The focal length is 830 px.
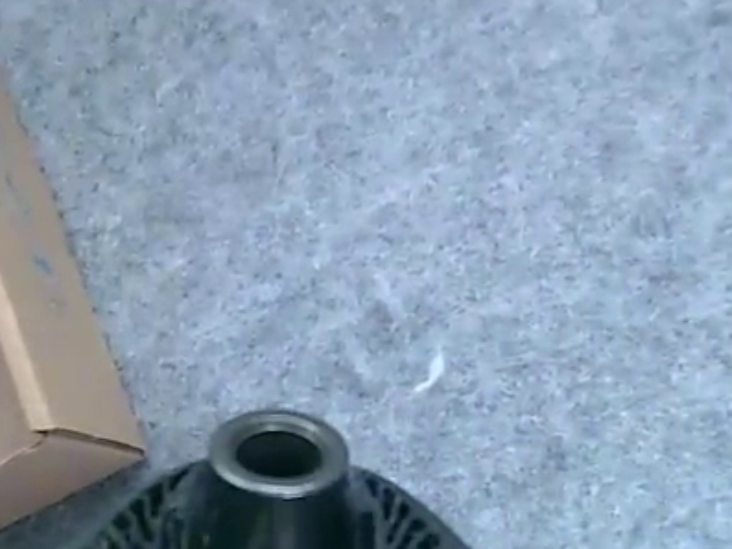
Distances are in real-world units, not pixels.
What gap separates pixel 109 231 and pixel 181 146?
30 millimetres

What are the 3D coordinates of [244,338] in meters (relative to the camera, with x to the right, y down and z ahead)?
(-0.030, 0.016, 0.206)

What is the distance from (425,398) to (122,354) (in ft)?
0.255

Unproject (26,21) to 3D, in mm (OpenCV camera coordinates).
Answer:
(-98, -73, 242)

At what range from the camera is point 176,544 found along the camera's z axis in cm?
10.4

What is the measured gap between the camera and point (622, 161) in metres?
0.207

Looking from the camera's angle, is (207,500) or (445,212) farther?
(445,212)

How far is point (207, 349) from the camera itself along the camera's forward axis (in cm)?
20.6

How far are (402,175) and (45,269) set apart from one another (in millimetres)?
90

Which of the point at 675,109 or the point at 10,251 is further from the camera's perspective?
the point at 675,109

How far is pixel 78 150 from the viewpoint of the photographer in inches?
8.97

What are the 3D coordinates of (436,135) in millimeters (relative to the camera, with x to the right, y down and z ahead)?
(18, -35, 215)

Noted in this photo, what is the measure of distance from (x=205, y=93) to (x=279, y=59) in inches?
0.86

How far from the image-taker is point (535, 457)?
0.621 feet

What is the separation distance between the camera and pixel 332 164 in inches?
8.52

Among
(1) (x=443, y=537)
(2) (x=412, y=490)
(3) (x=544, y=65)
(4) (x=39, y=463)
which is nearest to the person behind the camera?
(1) (x=443, y=537)

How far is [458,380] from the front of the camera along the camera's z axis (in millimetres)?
196

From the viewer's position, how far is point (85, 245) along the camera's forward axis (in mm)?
219

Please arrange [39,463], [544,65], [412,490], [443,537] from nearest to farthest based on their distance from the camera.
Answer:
[443,537] → [39,463] → [412,490] → [544,65]

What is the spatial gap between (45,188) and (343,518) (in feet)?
0.490

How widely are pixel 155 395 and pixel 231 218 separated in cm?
5.0

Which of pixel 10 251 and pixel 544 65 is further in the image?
pixel 544 65

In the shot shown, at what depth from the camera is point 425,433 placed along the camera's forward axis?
0.194 meters
